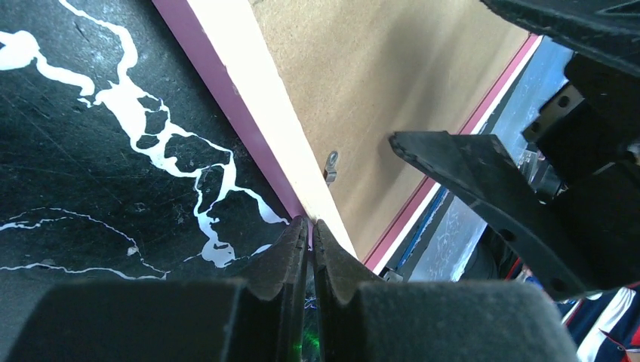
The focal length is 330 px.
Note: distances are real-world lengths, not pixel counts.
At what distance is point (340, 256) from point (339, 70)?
0.08m

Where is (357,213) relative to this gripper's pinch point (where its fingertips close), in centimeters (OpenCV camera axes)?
(2.9, 0.1, 5.2)

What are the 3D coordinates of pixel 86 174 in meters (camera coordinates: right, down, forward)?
(-0.063, -0.003, 0.089)

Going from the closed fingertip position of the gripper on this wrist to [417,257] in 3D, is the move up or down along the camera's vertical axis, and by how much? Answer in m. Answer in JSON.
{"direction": "down", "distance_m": 0.071}

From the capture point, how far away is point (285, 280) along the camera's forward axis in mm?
79

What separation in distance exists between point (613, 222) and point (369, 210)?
120 mm

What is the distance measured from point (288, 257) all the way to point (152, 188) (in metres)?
0.05

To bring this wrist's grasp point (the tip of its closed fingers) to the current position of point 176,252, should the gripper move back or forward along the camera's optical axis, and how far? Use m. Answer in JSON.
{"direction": "back", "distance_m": 0.026}

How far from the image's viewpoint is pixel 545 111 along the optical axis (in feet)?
0.58

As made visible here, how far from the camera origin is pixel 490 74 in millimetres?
282

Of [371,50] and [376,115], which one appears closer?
[371,50]

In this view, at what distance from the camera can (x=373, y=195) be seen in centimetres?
20.8

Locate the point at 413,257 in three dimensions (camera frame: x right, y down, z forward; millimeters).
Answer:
(118, 86, 383)

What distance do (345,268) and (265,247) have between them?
8.2 centimetres

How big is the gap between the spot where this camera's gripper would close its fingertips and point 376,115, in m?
0.07

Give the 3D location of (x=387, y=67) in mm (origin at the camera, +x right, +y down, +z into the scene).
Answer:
(37, -58, 162)

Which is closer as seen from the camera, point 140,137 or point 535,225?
point 140,137

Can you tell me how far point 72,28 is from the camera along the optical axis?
7.5cm

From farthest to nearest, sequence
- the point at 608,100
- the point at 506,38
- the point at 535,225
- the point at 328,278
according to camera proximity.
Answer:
the point at 506,38 → the point at 535,225 → the point at 608,100 → the point at 328,278

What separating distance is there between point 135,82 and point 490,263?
1173mm

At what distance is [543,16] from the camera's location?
0.10 metres

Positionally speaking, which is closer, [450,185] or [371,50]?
[371,50]

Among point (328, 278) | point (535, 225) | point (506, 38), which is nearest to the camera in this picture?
point (328, 278)

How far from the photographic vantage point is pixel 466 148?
0.626ft

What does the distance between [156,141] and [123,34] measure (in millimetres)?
31

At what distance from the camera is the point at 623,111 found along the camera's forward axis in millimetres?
140

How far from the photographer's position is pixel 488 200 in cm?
17.0
